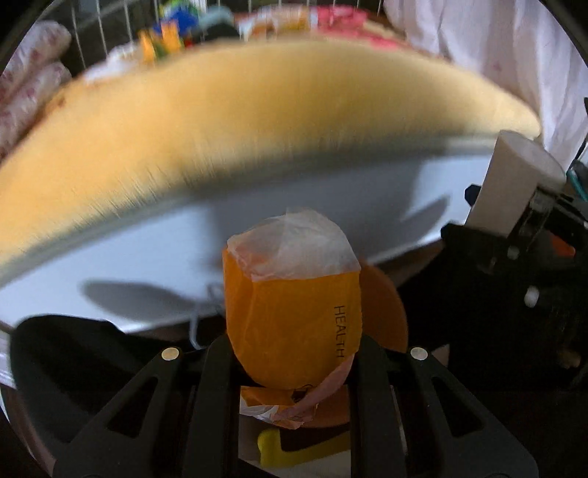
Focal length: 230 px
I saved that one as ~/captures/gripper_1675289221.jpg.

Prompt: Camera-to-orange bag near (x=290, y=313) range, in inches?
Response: 2.9

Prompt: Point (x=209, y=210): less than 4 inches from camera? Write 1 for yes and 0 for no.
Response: 0

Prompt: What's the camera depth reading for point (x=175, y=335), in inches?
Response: 14.6

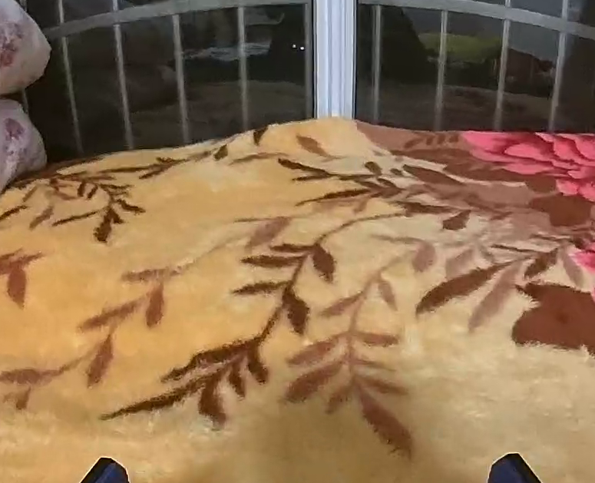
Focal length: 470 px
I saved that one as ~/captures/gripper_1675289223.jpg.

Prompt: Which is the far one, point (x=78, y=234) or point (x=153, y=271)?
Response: point (x=78, y=234)

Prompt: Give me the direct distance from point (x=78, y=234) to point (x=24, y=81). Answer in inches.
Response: 14.0

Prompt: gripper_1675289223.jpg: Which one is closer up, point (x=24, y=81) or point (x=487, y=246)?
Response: point (x=487, y=246)

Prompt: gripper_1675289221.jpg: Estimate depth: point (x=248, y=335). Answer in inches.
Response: 2.9

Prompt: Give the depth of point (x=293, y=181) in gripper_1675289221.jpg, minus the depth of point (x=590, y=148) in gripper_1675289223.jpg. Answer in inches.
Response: -16.4

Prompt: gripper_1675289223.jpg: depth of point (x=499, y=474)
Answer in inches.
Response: 3.8

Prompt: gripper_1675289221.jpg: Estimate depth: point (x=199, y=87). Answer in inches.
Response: 4.5

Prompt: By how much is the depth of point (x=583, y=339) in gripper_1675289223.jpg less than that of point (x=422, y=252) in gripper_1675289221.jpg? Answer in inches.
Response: 9.3

